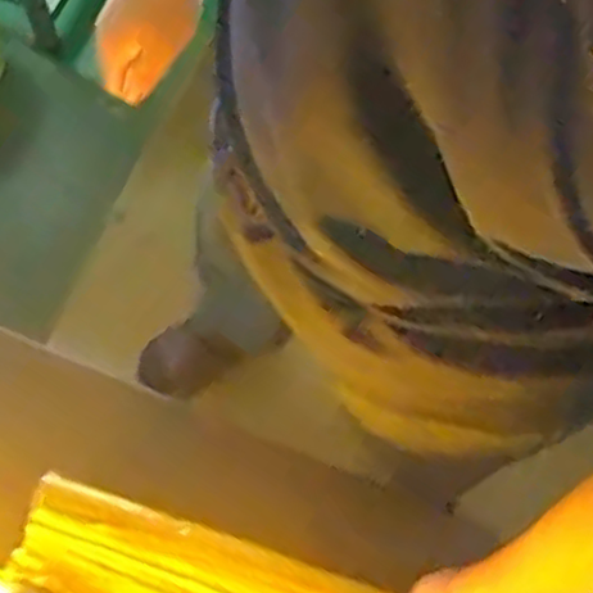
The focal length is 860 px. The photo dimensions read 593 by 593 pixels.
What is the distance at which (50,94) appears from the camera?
1840 mm

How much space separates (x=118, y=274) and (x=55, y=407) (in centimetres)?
25.5

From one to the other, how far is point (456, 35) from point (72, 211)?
1.625 meters

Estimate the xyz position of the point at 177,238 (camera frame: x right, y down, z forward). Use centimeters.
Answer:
(-20.9, -10.1, 151.9)

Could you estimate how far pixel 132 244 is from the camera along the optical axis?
151.7 centimetres

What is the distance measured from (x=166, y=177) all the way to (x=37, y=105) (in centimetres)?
45.8

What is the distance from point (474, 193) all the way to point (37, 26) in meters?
1.727

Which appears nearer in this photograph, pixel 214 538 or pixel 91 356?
pixel 214 538

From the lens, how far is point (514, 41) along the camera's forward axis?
240mm

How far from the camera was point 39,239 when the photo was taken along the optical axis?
1.767 meters

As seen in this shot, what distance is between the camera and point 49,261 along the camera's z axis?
1.744 metres

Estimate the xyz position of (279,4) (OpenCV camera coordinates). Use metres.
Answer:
(-0.007, -0.107, 0.322)

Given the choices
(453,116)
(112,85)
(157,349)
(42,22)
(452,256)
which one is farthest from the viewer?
(42,22)

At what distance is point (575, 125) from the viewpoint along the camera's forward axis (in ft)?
0.789

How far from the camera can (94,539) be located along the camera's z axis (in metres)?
0.722

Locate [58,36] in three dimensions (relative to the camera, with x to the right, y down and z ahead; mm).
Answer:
(-501, -544, 1838)

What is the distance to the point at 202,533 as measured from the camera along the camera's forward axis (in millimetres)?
713

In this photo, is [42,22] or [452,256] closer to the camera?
[452,256]

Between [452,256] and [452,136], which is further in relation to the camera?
[452,256]

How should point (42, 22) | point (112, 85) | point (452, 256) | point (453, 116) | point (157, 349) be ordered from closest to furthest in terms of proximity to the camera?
point (453, 116) → point (452, 256) → point (112, 85) → point (157, 349) → point (42, 22)

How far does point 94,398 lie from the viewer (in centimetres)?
141.5

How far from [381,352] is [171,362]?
872 millimetres

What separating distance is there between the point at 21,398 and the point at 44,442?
0.079 meters
